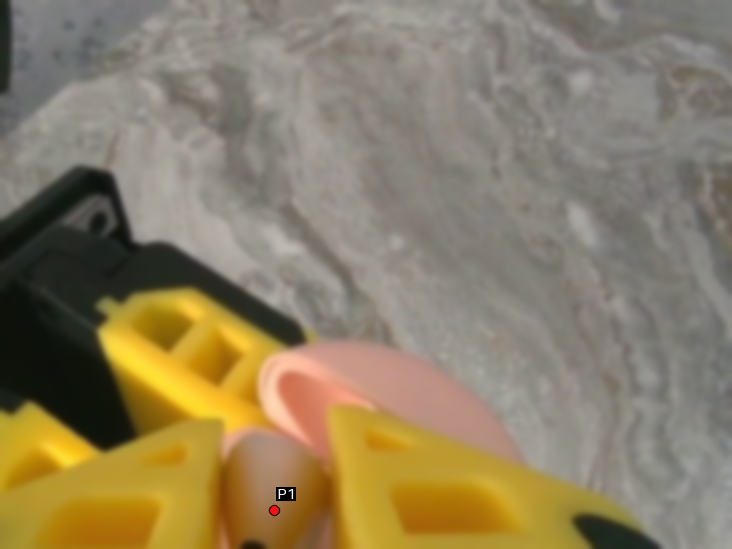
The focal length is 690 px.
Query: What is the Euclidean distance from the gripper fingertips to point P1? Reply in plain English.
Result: The gap between the jaw tips and point P1 is about 0.4 inches.
